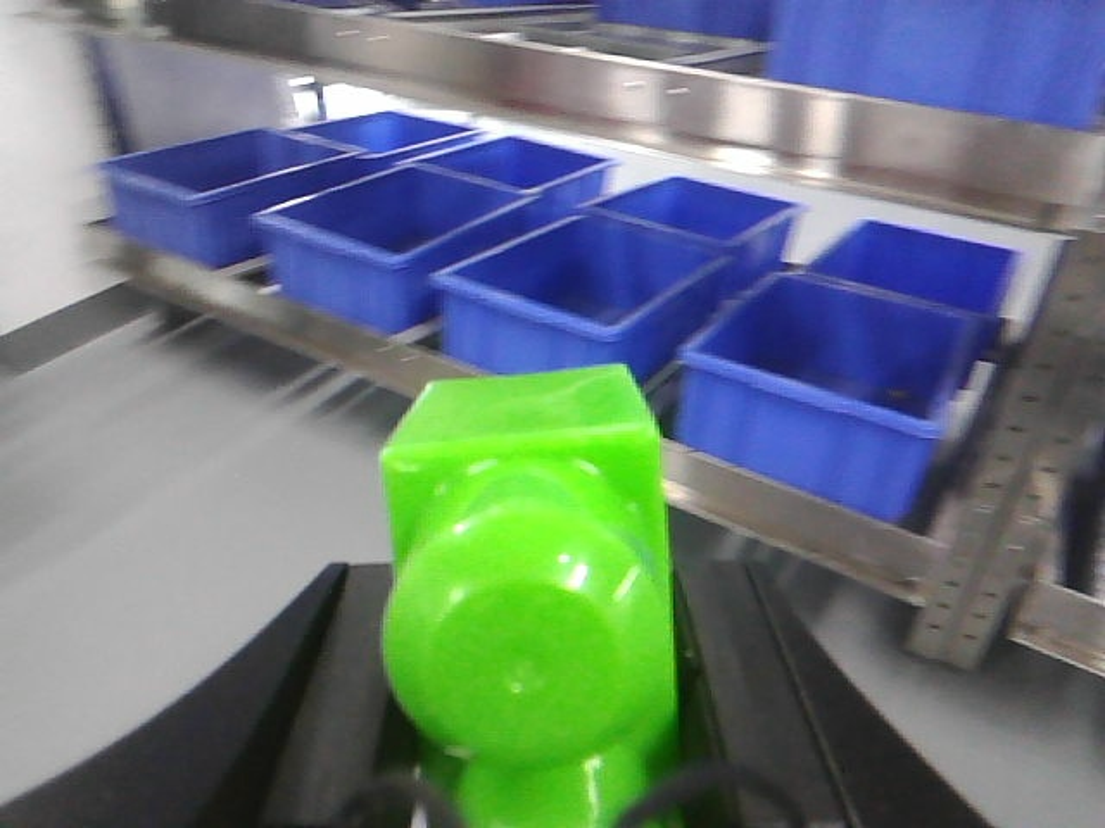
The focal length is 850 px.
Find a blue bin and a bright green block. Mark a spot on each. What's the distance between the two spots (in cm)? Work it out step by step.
Blue bin: at (589, 292), depth ≈ 186.6 cm
Bright green block: at (530, 639), depth ≈ 8.8 cm
Difference in the image plane ≈ 24.7 cm
Depth difference = 186.6 - 8.8 = 177.8 cm
Total distance = sqrt(difference in the image plane^2 + depth difference^2) = sqrt(24.7^2 + 177.8^2) = 179.5 cm
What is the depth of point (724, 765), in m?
0.081
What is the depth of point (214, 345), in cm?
229.2
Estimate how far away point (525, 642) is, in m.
0.088
